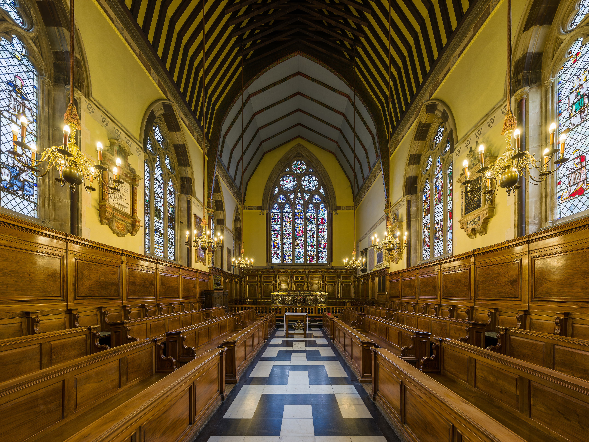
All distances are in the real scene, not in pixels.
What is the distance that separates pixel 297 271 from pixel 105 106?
14.7 meters

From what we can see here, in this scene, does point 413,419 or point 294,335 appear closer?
point 413,419

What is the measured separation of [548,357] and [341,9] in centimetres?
1095

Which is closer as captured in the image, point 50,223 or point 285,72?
point 50,223

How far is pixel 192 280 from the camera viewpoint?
38.1ft

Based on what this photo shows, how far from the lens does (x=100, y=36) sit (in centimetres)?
661

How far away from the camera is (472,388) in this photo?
13.1ft

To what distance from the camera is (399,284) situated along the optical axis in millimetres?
11816

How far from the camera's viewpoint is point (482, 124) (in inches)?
276

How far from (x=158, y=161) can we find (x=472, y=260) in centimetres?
916

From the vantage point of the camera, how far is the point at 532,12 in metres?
5.55

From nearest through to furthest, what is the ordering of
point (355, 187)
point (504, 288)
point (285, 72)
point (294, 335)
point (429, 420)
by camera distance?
point (429, 420) → point (504, 288) → point (294, 335) → point (285, 72) → point (355, 187)

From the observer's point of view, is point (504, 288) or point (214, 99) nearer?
point (504, 288)

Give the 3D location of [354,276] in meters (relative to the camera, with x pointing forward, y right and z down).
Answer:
(19.75, 3.48, 3.22)

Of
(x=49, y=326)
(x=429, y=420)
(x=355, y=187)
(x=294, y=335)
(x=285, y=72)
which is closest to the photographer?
(x=429, y=420)

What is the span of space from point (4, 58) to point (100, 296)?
4.15 m

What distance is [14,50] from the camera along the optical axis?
5.29m

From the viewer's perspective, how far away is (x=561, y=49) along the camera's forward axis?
18.1ft

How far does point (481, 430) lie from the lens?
1.90 meters

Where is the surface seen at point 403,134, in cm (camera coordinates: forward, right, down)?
(1192, 384, -305)

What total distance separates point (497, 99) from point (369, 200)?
34.2ft

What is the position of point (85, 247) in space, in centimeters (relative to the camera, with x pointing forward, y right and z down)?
(608, -373, 47)

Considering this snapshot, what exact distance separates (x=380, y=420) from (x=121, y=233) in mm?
6211
